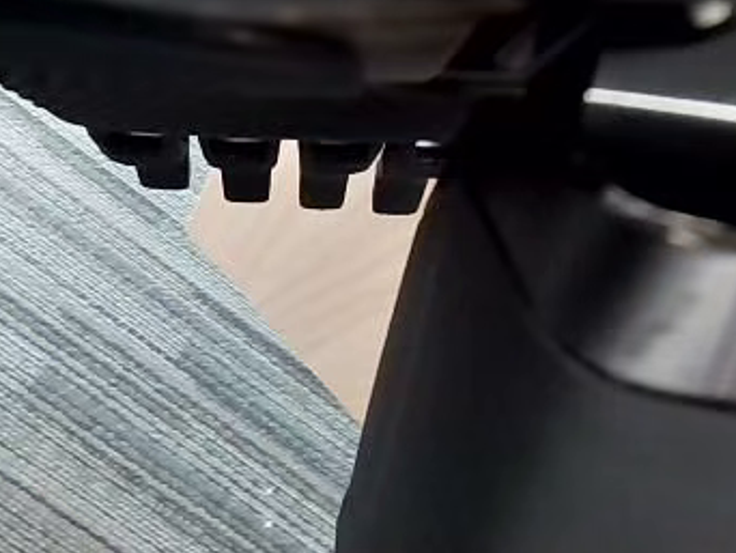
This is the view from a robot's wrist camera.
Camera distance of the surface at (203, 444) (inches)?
19 inches
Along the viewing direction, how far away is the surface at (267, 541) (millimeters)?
486 millimeters
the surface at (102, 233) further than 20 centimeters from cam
yes
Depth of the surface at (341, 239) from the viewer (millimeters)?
341 millimeters
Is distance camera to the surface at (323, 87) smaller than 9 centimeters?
yes
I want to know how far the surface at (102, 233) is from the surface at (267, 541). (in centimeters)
27 centimeters
